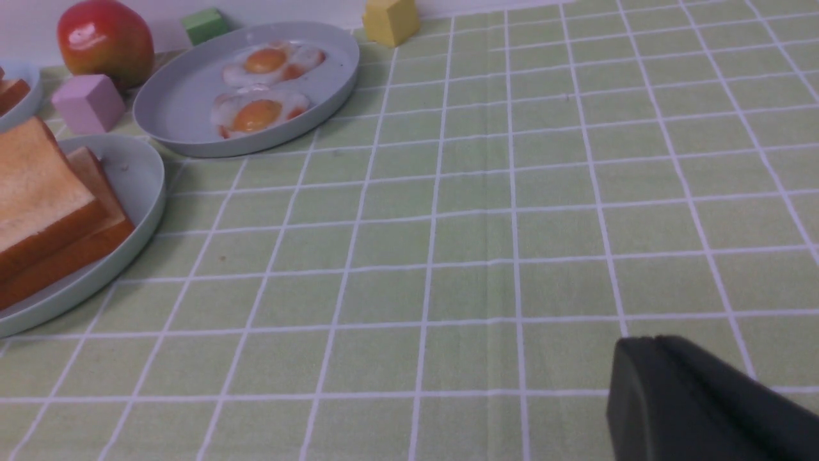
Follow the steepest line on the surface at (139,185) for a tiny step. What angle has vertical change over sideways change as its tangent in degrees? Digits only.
11
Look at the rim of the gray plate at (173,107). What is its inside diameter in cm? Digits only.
17.9
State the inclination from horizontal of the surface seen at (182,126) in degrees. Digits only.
4
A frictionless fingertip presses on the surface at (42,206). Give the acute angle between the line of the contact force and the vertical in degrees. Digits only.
7
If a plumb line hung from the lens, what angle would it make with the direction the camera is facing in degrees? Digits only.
47
